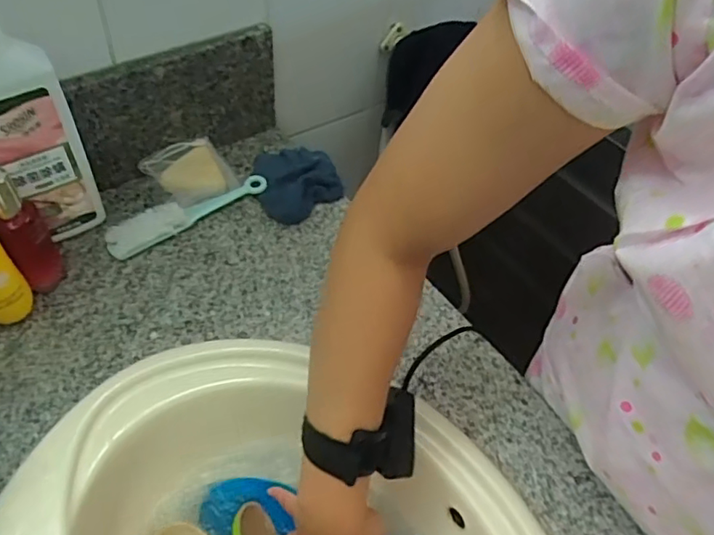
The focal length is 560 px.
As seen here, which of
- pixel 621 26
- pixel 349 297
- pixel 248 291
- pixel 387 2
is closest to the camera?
pixel 621 26

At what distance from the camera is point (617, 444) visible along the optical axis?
0.433m

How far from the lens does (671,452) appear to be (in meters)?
0.388

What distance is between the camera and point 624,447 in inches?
16.83

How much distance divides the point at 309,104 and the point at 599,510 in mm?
664

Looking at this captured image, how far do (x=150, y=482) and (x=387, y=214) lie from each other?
0.353 metres

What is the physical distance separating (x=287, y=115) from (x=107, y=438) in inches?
22.57

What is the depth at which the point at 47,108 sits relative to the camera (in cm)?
50.9

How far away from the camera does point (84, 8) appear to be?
1.897 feet

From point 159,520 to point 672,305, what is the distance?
1.545 ft

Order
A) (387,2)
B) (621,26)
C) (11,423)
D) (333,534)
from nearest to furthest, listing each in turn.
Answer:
(621,26) < (333,534) < (11,423) < (387,2)

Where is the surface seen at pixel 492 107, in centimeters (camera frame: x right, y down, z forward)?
(7.0, -8.4, 30.1)

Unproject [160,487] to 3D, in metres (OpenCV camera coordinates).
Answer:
(-0.189, 0.209, 0.528)

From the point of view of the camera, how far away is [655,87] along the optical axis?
0.813 ft

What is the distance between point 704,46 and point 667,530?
35.0 centimetres

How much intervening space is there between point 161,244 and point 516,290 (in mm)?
600

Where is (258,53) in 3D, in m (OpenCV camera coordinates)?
(-0.123, -0.265, 0.680)

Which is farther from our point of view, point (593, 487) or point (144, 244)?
point (144, 244)

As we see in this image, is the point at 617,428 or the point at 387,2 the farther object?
the point at 387,2

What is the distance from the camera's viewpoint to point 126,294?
592 millimetres

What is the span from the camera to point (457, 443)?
0.530 m

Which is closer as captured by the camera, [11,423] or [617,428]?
[617,428]

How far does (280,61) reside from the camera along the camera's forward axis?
2.543 ft
